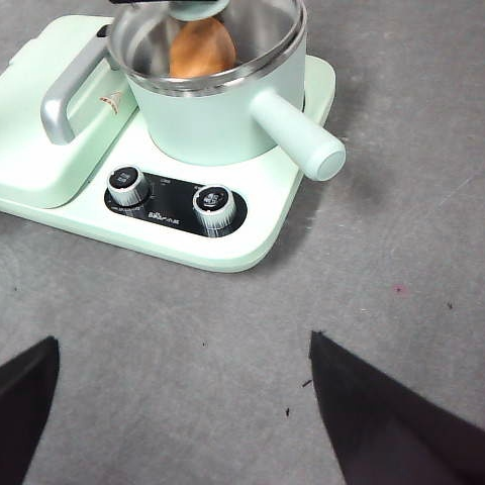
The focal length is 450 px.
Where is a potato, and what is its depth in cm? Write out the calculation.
Position in the image: (201, 45)
Edges: (170, 53), (232, 42)
Apparent size = √((232 - 170)² + (53 - 42)²) = 63 px
Real size ≈ 5.2 cm
Distance from the camera = focal length · real size / apparent size = 450 · 5.2 / 63 = 37.1 cm
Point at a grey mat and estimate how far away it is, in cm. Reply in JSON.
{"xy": [418, 304], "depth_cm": 35.5}
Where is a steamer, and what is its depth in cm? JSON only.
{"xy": [216, 115], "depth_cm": 35.8}
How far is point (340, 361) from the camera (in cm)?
10.4
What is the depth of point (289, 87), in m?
0.367
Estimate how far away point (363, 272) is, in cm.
38.1
